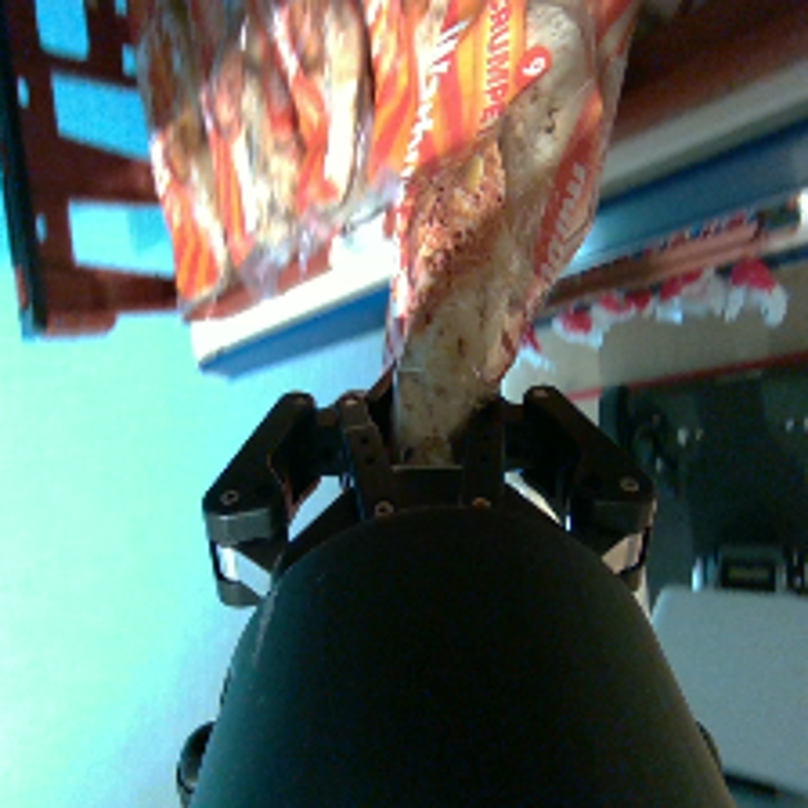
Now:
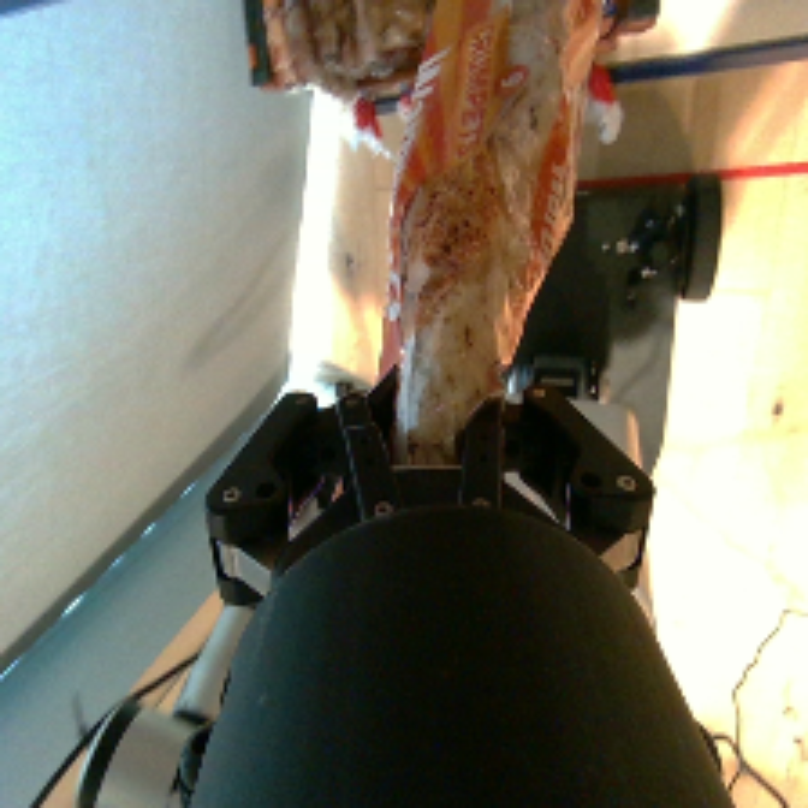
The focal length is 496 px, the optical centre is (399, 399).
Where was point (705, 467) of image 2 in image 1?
out of view
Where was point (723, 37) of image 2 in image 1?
out of view
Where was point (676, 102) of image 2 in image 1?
out of view
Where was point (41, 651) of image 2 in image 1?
out of view
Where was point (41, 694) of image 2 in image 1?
out of view
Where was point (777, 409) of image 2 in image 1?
out of view
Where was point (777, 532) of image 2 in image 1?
out of view
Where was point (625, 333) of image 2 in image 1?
out of view
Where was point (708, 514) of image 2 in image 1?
out of view
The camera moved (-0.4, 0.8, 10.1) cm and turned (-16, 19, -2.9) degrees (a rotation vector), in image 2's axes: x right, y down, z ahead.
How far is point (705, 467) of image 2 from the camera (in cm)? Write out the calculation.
Match in image 1: out of view, so can't triangulate
Depth by eye ~ 102.6 cm
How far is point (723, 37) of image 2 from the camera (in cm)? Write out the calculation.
Match in image 1: out of view, so can't triangulate
Depth by eye ~ 79.3 cm
